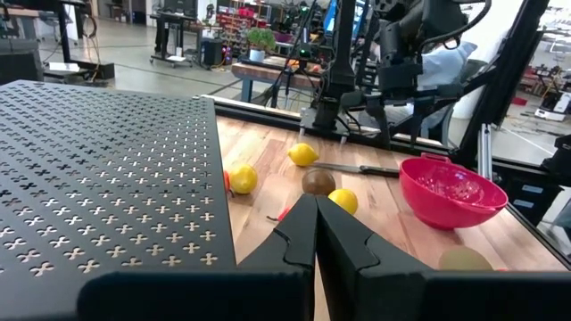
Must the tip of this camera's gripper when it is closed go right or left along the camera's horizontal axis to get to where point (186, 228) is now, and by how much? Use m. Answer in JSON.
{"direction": "left", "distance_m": 0.063}

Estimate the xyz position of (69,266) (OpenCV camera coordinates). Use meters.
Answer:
(-0.090, 0.043, 0.118)

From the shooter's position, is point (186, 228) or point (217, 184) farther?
point (217, 184)

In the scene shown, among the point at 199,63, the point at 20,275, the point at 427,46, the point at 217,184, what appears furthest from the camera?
the point at 199,63

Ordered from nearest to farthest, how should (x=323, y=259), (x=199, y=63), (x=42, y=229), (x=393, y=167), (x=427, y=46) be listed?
(x=323, y=259), (x=42, y=229), (x=427, y=46), (x=393, y=167), (x=199, y=63)

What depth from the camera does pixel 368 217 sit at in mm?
442

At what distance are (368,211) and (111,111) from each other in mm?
371

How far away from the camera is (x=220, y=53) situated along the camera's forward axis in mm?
5858

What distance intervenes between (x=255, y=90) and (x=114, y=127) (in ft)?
7.802

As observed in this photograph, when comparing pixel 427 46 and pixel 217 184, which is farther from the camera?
pixel 427 46

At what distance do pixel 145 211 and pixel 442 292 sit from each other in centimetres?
15.6

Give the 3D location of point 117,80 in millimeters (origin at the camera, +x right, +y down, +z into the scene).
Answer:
(-2489, -1206, 4197)

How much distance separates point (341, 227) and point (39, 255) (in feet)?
0.419

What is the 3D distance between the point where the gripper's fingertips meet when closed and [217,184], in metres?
0.103

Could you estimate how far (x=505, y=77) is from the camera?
64.8cm

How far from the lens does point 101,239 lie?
0.438 feet

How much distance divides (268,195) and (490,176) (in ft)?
1.704

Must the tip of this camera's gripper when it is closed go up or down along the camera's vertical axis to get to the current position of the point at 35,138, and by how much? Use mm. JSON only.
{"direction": "up", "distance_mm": 37}

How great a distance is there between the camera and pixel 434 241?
0.411 metres

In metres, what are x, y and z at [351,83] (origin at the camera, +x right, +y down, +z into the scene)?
(0.154, -0.192, 0.695)

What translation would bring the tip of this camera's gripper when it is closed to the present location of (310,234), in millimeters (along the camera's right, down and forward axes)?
(-4, -1, -36)

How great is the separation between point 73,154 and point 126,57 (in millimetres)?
6182

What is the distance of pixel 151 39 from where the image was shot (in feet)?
19.547

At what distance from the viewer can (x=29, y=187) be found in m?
0.160

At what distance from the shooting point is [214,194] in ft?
0.599

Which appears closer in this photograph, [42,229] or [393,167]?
[42,229]

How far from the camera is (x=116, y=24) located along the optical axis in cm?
587.4
